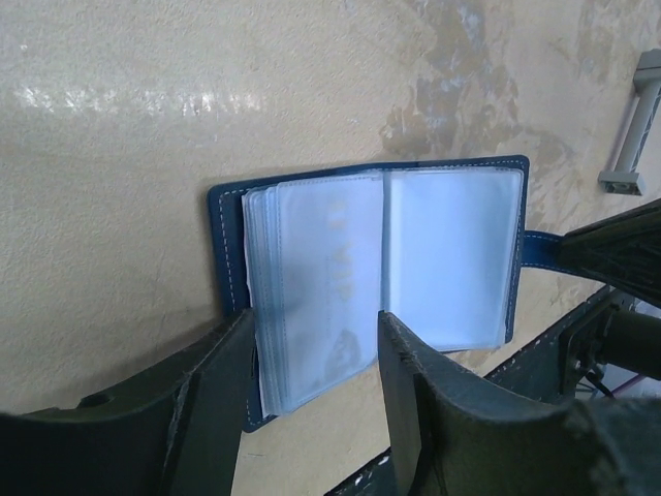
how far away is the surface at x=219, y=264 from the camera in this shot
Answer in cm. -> The surface at x=219, y=264 sits about 15 centimetres away.
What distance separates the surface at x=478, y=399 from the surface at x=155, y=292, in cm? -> ~11 centimetres
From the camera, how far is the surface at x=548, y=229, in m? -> Approximately 0.33 metres.
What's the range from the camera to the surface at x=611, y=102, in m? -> Estimated at 0.36 metres.
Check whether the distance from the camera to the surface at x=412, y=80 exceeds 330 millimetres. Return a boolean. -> False
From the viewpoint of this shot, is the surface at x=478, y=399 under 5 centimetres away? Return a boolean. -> False
